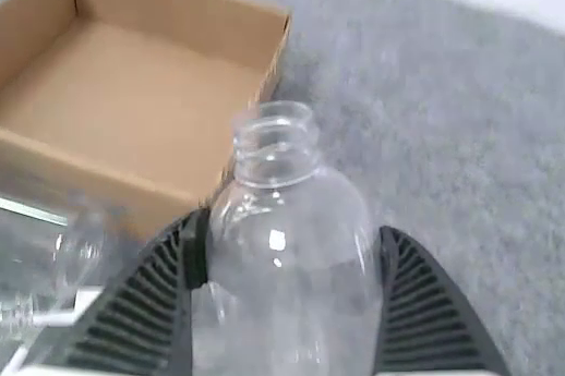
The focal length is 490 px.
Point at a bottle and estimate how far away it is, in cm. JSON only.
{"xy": [292, 273], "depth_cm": 11.9}
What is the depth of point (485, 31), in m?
0.427
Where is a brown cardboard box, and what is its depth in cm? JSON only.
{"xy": [106, 79], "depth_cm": 31.9}
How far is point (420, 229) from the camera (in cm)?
28.3
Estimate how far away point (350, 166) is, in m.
0.304
